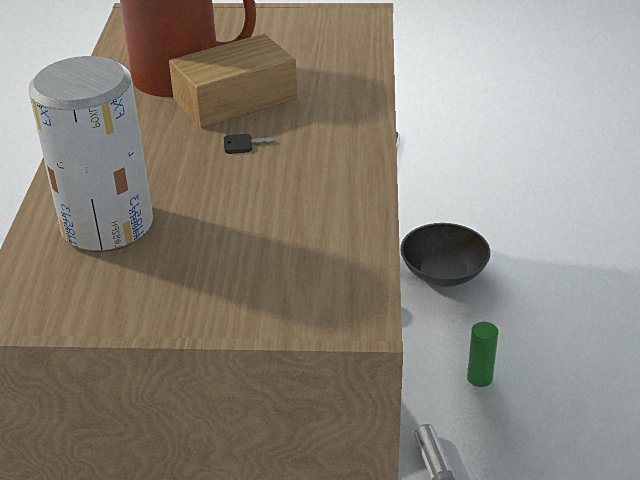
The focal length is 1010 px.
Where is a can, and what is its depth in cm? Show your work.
Position in the image: (92, 151)
Endpoints: (74, 57), (113, 249)
Span in pixels = sqrt((113 - 74)**2 + (249 - 57)**2) = 196 px
Real span ~ 13.3 cm
Distance = focal length * real span / span in pixels = 1010 * 13.3 / 196 = 68.5 cm
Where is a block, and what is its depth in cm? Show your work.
Position in the image: (233, 80)
Endpoints: (174, 97), (295, 63)
Span in pixels = sqrt((295 - 174)**2 + (97 - 63)**2) = 126 px
Real span ~ 10.6 cm
Distance = focal length * real span / span in pixels = 1010 * 10.6 / 126 = 85.0 cm
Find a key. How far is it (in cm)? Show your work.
Position in the image: (243, 143)
Endpoints: (224, 144), (268, 144)
Span in pixels = 268 - 224 = 44 px
Real span ~ 3.5 cm
Distance = focal length * real span / span in pixels = 1010 * 3.5 / 44 = 80.3 cm
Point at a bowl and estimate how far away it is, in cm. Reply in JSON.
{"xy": [445, 253], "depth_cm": 117.4}
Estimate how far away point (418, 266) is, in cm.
115.5
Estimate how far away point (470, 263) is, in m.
1.155
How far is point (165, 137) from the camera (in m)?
0.819
